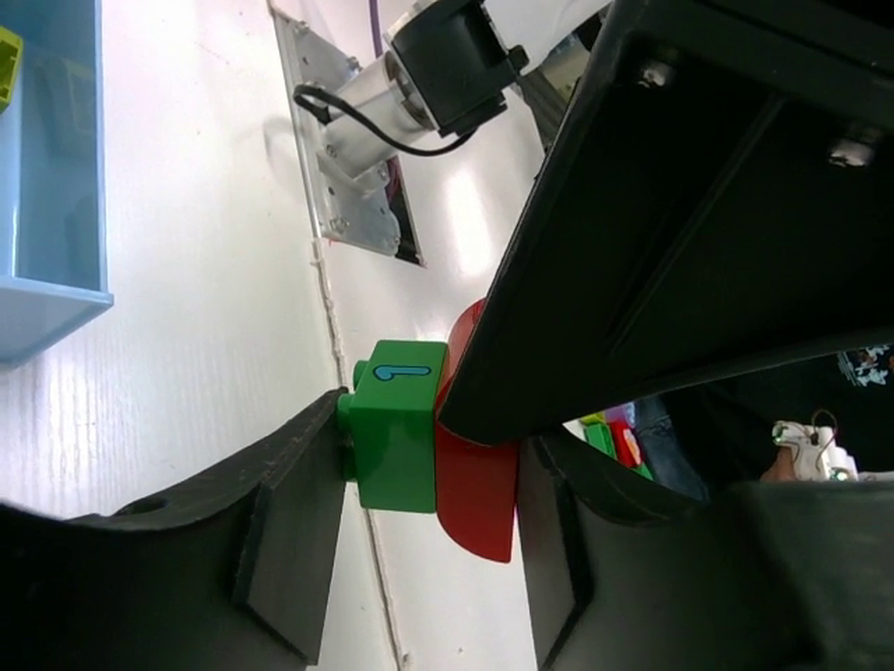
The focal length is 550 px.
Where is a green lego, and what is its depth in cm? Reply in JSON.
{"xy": [386, 415], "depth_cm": 12.3}
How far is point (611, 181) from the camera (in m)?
0.08
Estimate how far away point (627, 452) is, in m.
0.70
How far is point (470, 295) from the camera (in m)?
0.56
